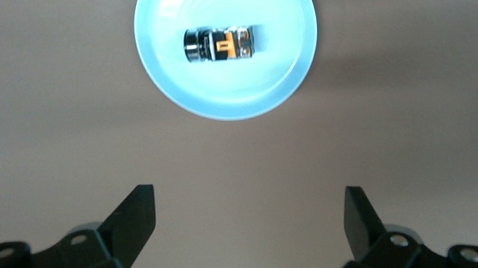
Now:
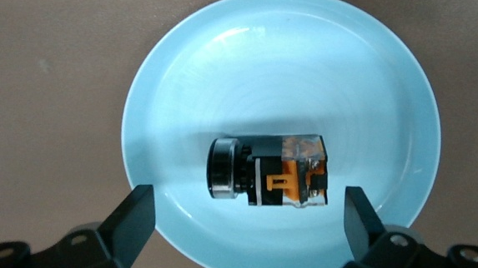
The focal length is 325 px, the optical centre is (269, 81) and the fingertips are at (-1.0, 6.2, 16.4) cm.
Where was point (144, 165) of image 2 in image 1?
[150, 51]
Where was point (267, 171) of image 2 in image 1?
[216, 39]
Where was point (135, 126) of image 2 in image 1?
[142, 27]
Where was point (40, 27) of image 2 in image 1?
out of view
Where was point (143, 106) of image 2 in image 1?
[146, 15]
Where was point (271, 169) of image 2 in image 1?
[218, 38]
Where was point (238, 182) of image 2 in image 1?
[202, 50]
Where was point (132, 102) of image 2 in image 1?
[138, 12]
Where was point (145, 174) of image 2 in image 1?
[151, 57]
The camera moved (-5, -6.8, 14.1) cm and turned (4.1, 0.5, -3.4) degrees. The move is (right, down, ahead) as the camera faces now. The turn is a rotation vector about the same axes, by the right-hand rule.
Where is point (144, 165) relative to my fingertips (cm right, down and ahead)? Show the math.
Same point in image 1: (150, 51)
Lens distortion: small
Without the rotation = (150, 51) rotated by (-4.1, -0.5, 3.4) degrees = (149, 67)
Shift in y = 67 - 165 = -98 px
Pixels from centre = 67 - 81 = -14 px
Depth = (focal length · move down - pixels from centre · move ahead) / shift = (325 · (-6.8) - (-14) · 14.1) / (-98) = (-2210 - (-197.4)) / (-98) = -2012.6 / (-98) = 20.5 cm
Right of the camera = (x - centre x) · depth / focal length = (144 - 269) · 20.5 / 325 = -7.9 cm
Down from the camera = (y - centre y) · depth / focal length = (165 - 81) · 20.5 / 325 = 5.3 cm
From the fingertips = (right, down, depth) - fingertips = (-7.9, 5.3, 20.5) - (-1.0, 6.2, 16.4) = (-6.9, -0.9, 4.1) cm
Is that point where the fingertips would close? no
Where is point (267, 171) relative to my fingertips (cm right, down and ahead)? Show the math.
Same point in image 1: (216, 39)
Lens distortion: small
Without the rotation = (216, 39) rotated by (-4.1, -0.5, 3.4) degrees = (215, 59)
Shift in y = 59 - 171 = -112 px
Pixels from centre = 59 - 81 = -22 px
Depth = (focal length · move down - pixels from centre · move ahead) / shift = (325 · (-6.8) - (-22) · 14.1) / (-112) = (-2210 - (-310.2)) / (-112) = -1899.8 / (-112) = 17.0 cm
Right of the camera = (x - centre x) · depth / focal length = (267 - 269) · 17.0 / 325 = -0.1 cm
Down from the camera = (y - centre y) · depth / focal length = (171 - 81) · 17.0 / 325 = 4.7 cm
From the fingertips = (right, down, depth) - fingertips = (-0.1, 4.7, 17.0) - (-1.0, 6.2, 16.4) = (0.9, -1.5, 0.6) cm
Is that point where the fingertips would close? maybe
